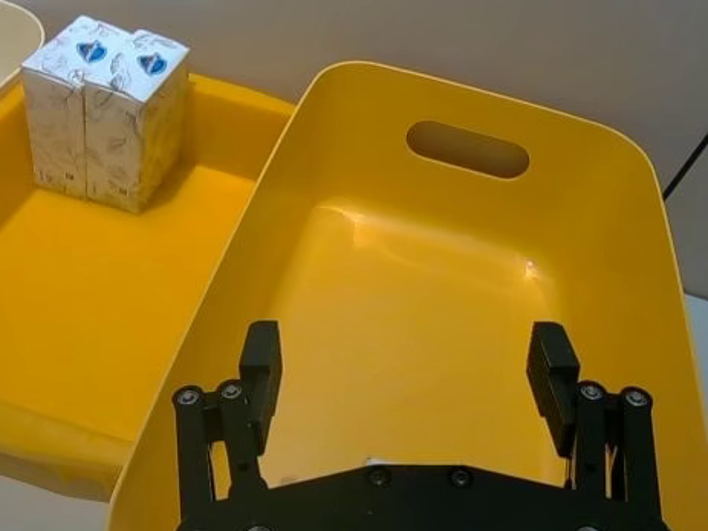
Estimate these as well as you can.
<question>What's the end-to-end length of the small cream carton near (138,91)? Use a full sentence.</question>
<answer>Physically, the small cream carton near (138,91) is about 113 millimetres in length.</answer>
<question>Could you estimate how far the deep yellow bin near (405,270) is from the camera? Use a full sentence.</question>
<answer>Relative to the camera, the deep yellow bin near (405,270) sits at a depth of 410 millimetres.</answer>
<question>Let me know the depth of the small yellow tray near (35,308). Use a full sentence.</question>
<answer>The depth of the small yellow tray near (35,308) is 341 millimetres.</answer>
